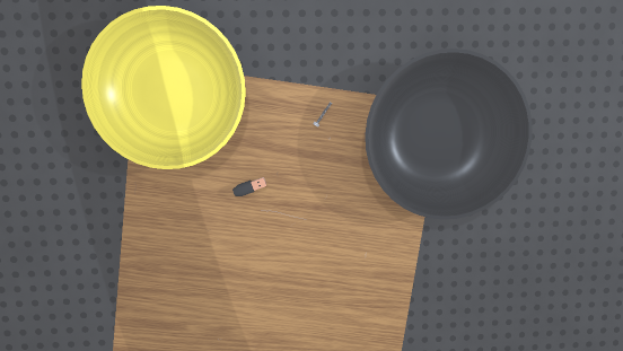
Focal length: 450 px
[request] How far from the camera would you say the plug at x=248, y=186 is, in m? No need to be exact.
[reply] 0.40 m.
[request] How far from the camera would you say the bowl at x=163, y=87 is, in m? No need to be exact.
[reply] 0.40 m.
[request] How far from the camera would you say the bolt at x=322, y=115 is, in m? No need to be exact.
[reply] 0.41 m.
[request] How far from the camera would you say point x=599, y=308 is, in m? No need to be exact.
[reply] 0.45 m.
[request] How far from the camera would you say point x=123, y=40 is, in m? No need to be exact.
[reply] 0.38 m.
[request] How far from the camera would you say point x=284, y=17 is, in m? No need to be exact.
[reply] 0.40 m.
